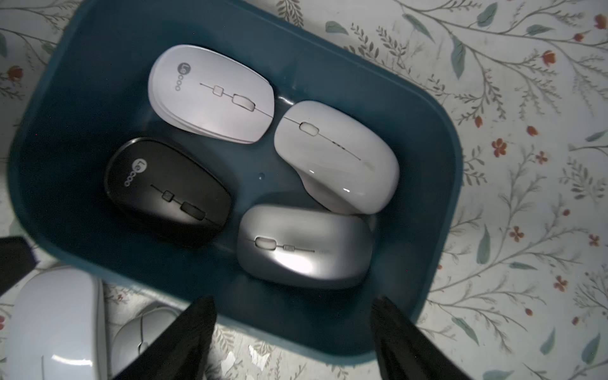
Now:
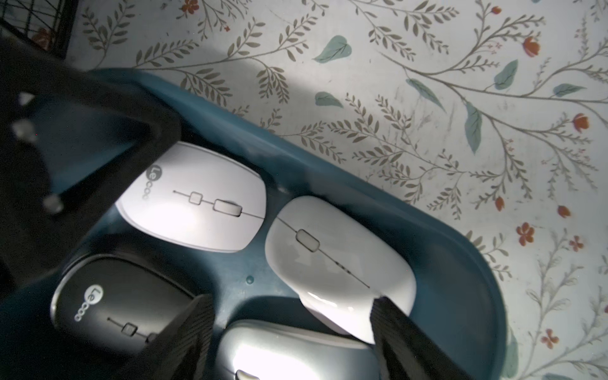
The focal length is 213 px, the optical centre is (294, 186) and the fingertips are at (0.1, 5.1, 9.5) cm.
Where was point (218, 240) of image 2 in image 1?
[237, 130]
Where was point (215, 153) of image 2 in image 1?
[232, 60]
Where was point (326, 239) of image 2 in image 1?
[323, 126]
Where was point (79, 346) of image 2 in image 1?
[127, 212]
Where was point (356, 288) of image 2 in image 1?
[349, 161]
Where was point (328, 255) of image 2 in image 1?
[326, 137]
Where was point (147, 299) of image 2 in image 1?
[181, 176]
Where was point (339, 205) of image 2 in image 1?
[332, 105]
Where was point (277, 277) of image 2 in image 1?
[284, 166]
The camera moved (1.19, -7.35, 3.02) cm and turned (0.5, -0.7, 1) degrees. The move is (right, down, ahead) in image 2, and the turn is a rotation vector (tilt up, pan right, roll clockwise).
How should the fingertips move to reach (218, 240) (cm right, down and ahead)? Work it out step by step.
Same point in image 1: (237, 130)
Lens distortion: small
Without the rotation = (237, 130) rotated by (-0.5, 0.7, -1) degrees = (239, 133)
Parallax in y = 133 − 240 = -107 px
Pixels from centre = 133 − 186 = -53 px
Depth = (focal length × move down − pixels from centre × move ahead) ÷ parallax = (213 × (-7.35) − (-53) × 3.02) ÷ (-107) = (-1565.55 − (-160.06)) ÷ (-107) = -1405.49 ÷ (-107) = 13.1 cm
Right of the camera = (x − centre x) × depth ÷ focal length = (218 − 294) × 13.1 ÷ 213 = -4.7 cm
Down from the camera = (y − centre y) × depth ÷ focal length = (240 − 186) × 13.1 ÷ 213 = 3.3 cm
Offset = (right, down, depth) − fingertips = (-4.7, 3.3, 13.1) − (0.1, 5.1, 9.5) = (-4.8, -1.8, 3.6) cm
Between the fingers? no
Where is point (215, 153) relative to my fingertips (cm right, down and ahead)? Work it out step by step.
Same point in image 1: (232, 60)
Lens distortion: small, but non-square pixels can throw off triangulation
Estimated depth ≈ 13.9 cm
Right of the camera ≈ -5.1 cm
Down from the camera ≈ -2.0 cm
Offset = (right, down, depth) − fingertips = (-5.1, -2.0, 13.9) − (0.1, 5.1, 9.5) = (-5.2, -7.1, 4.4) cm
Between the fingers? no
